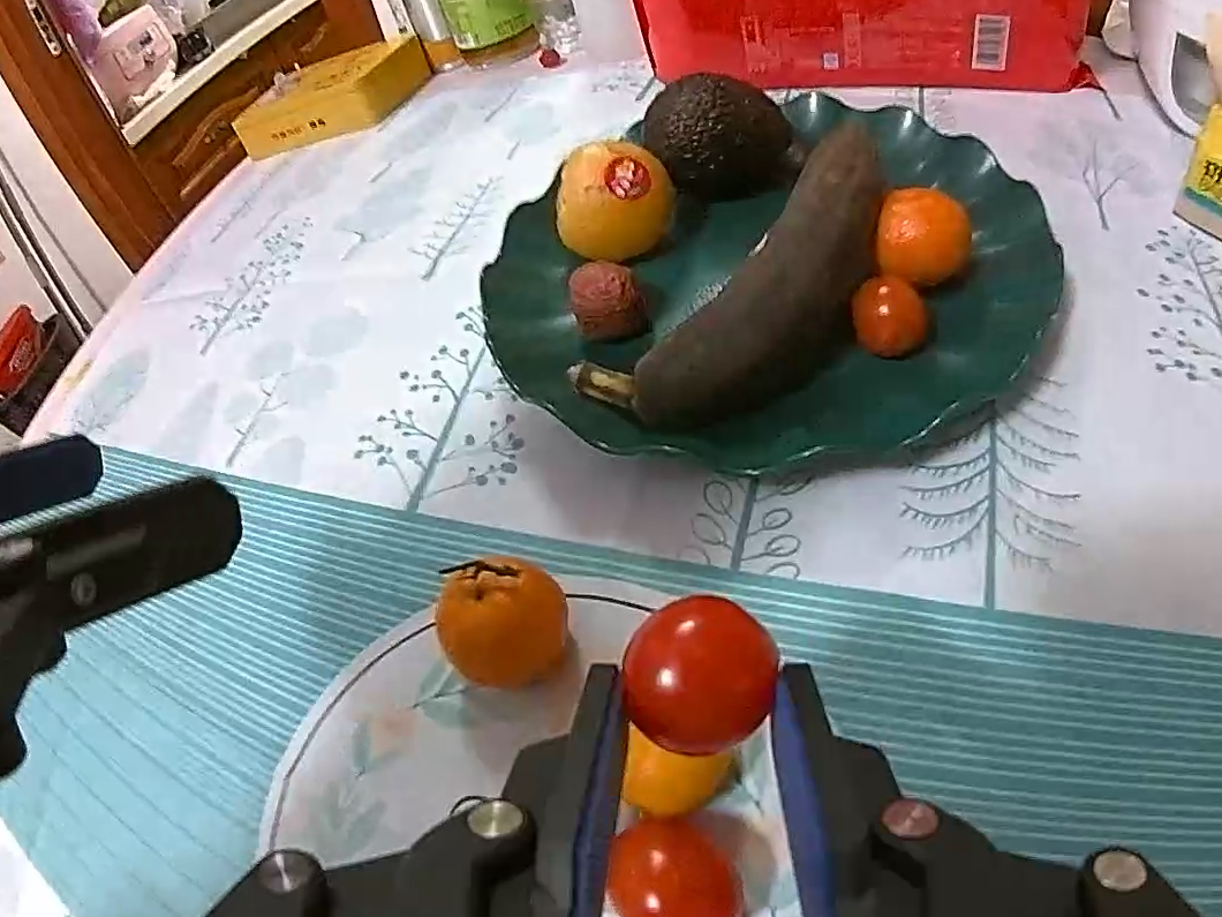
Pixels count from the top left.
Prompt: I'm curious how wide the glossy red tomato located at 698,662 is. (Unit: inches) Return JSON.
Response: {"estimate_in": 1.0}

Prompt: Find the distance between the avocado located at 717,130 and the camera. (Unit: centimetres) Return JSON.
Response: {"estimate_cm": 28.1}

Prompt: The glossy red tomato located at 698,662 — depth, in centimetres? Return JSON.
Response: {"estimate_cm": 11.1}

